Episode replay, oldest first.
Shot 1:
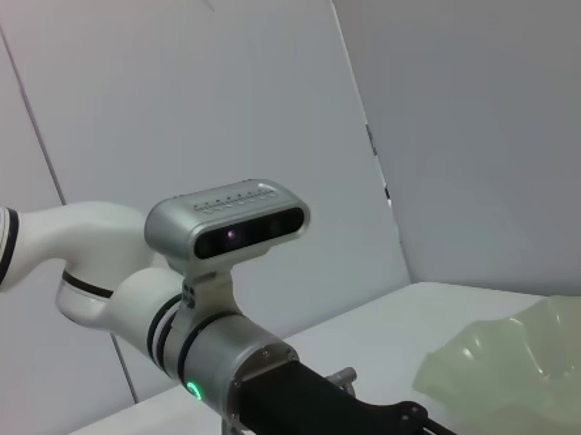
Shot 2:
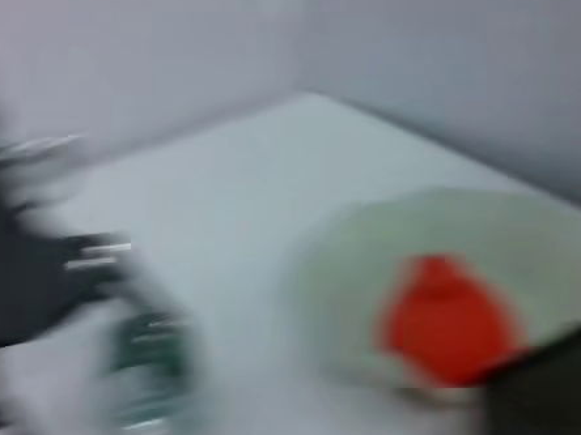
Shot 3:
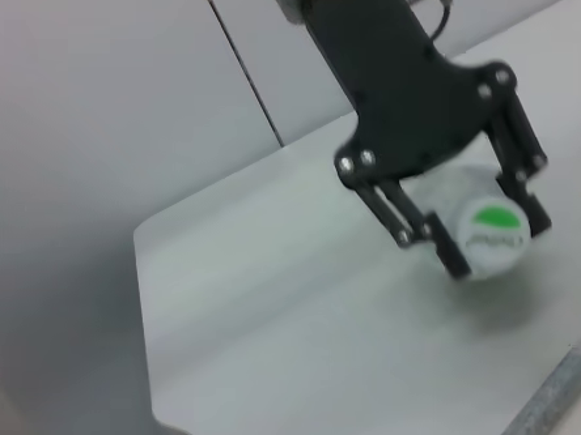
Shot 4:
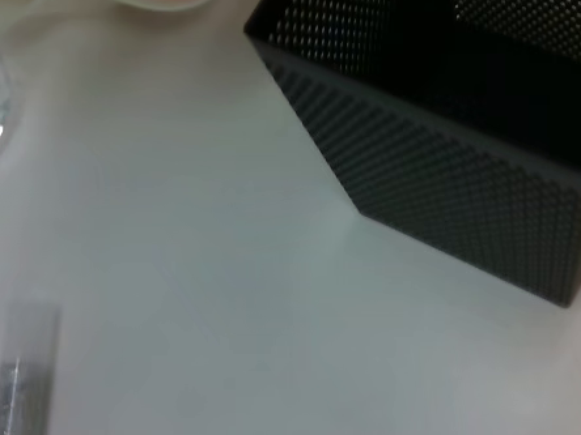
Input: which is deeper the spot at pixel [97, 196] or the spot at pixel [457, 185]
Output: That would be the spot at pixel [97, 196].
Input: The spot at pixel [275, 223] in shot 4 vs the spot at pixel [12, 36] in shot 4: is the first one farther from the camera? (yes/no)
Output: no
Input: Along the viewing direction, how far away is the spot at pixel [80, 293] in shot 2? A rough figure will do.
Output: The depth is 406 millimeters.
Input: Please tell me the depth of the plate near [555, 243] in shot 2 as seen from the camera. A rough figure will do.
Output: I'd estimate 541 millimeters.
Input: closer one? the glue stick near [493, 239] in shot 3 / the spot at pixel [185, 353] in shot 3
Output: The glue stick near [493, 239] in shot 3 is closest.
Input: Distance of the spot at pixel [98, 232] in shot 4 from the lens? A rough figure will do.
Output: I'd estimate 276 millimeters.
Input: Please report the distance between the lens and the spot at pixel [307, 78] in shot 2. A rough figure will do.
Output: I'd estimate 962 millimeters.
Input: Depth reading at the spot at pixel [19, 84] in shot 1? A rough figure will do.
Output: Its depth is about 891 millimeters.
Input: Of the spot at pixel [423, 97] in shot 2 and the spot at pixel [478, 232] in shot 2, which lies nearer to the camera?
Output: It looks like the spot at pixel [478, 232] in shot 2 is nearer.
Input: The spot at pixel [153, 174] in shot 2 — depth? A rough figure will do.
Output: The camera is 839 millimeters from the spot at pixel [153, 174] in shot 2.
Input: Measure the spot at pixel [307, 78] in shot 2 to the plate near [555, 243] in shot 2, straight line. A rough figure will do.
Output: Around 488 millimeters, point to point.
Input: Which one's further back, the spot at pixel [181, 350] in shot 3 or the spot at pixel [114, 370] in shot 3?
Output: the spot at pixel [114, 370] in shot 3
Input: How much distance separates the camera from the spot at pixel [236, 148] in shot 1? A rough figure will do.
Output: 999 millimeters, roughly.
